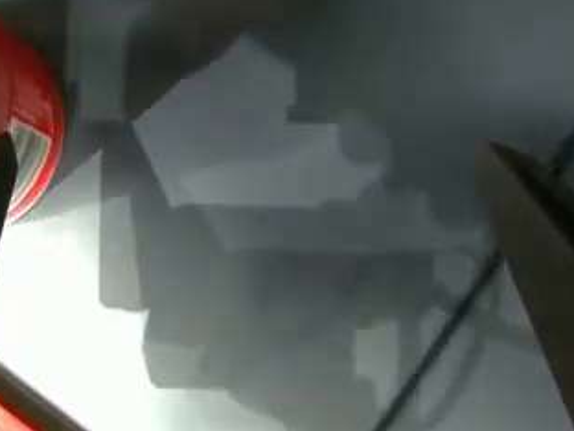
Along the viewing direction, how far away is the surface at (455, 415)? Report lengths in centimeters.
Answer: 20.1
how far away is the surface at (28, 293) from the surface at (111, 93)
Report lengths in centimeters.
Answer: 7.0
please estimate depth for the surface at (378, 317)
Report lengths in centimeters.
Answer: 19.9
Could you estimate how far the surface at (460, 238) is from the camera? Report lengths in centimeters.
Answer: 20.5
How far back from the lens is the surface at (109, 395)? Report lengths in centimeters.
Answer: 18.4
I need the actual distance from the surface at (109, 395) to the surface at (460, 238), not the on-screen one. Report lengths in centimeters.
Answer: 12.2
